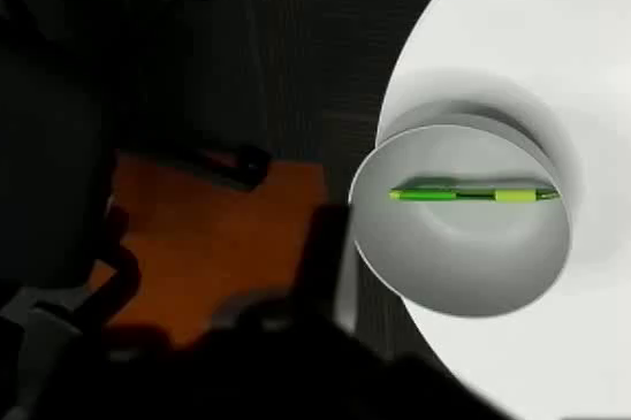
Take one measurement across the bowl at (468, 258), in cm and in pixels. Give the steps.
Real span ≈ 15.5 cm
Opposite edges: (434, 121), (484, 316)
Span in pixels = √((484 − 434)² + (316 − 121)²) = 201 px
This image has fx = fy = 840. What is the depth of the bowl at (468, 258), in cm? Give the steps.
Distance = focal length × real span / span in pixels = 840 × 15.5 / 201 = 64.8 cm
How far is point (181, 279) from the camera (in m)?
1.830
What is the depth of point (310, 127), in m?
1.599
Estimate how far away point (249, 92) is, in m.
1.589
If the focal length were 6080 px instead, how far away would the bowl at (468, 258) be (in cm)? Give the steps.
Distance = focal length × real span / span in pixels = 6080 × 15.5 / 201 = 468.9 cm
